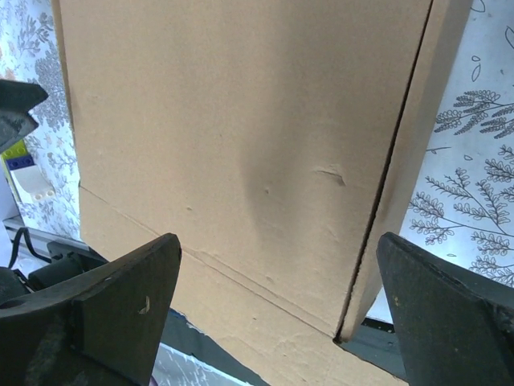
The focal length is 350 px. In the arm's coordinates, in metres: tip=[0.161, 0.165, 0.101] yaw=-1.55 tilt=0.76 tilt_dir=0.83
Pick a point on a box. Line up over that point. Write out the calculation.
Box: at (250, 108)
Spot straight below the gripper: (315, 214)
Error right in the picture ≈ -0.040 m
Error up in the picture ≈ 0.049 m
Picture right, in the arm's axes = (cos(yaw), sin(yaw)) = (cos(-1.55), sin(-1.55)) = (0.021, -1.000)
Picture up, in the arm's axes = (-sin(yaw), cos(yaw)) = (1.000, 0.021)
Move = error right · picture right + error up · picture up = -0.040 · (0.021, -1.000) + 0.049 · (1.000, 0.021) = (0.048, 0.041) m
Goal = tip + move = (0.161, 0.165) + (0.048, 0.041) = (0.209, 0.206) m
Distance to move = √(0.048² + 0.041²) = 0.063 m
Already lined up (within 0.02 m)? 0.063 ≥ 0.02, so no
